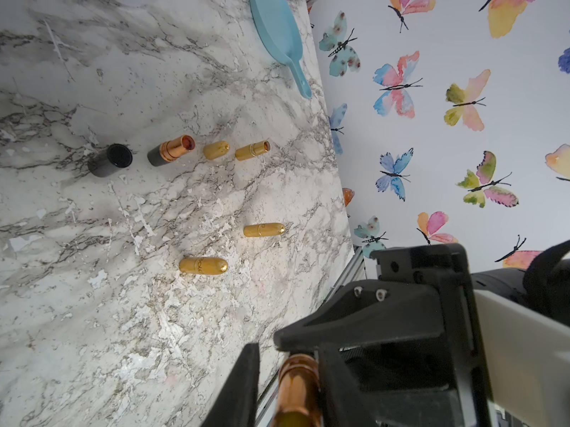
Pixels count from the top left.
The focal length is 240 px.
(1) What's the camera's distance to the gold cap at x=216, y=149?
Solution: Looks like 32 centimeters.
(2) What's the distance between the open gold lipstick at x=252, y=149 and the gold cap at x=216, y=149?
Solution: Estimated: 6 centimeters.
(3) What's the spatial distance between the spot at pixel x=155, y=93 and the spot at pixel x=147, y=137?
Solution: Best guess: 5 centimeters.
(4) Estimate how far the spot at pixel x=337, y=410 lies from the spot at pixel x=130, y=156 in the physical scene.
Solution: I'd say 24 centimeters.
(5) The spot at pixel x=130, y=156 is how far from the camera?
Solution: 22 centimeters or so.
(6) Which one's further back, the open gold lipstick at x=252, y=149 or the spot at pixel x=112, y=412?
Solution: That would be the open gold lipstick at x=252, y=149.
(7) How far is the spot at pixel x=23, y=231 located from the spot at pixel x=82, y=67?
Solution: They're about 15 centimeters apart.
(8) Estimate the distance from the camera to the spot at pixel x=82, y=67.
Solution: Roughly 23 centimeters from the viewpoint.
